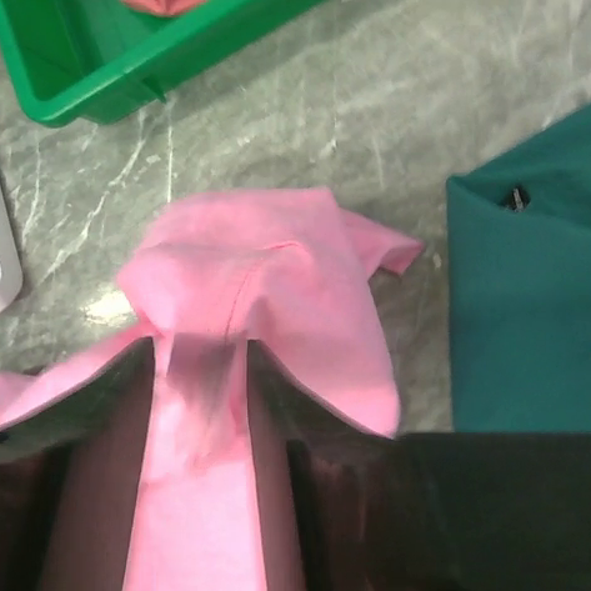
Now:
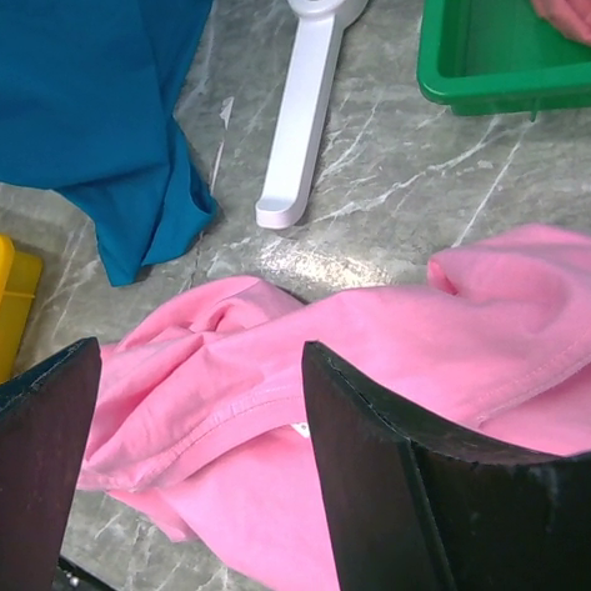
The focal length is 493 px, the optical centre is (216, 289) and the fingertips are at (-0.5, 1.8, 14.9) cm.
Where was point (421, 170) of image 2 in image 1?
[104, 190]
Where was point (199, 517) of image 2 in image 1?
out of view
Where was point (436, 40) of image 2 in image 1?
[21, 68]
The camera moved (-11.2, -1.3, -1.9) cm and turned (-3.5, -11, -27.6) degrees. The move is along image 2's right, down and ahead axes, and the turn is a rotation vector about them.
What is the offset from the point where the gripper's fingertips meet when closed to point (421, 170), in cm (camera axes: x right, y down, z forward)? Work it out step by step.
In image 1: (104, 190)
Lens distortion: small
With the camera's turn undone = (104, 190) rotated by (3.5, 11, 27.6) degrees = (261, 142)
Parallax in x = 261 - 421 = -160 px
Pixels from centre = 261 - 216 = 45 px
Depth = (focal length * move right - pixels from centre * move ahead) / parallax = (493 * (-11.2) - 45 * (-1.9)) / (-160) = (-5521.6 - (-85.5)) / (-160) = -5436.1 / (-160) = 34.0 cm
Right of the camera: about 14.3 cm
Down from the camera: about -8.3 cm
From the fingertips = (right, down, depth) - fingertips = (14.3, -8.3, 34.0) - (-0.5, 1.8, 14.9) = (14.8, -10.1, 19.1) cm
Between the fingers? no
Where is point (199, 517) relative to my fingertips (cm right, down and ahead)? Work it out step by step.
In image 1: out of view, so can't triangulate
Depth: about 32.5 cm
Right of the camera: about -1.1 cm
Down from the camera: about 15.2 cm
From the fingertips = (right, down, depth) - fingertips = (-1.1, 15.2, 32.5) - (-0.5, 1.8, 14.9) = (-0.6, 13.4, 17.6) cm
Between the fingers? no
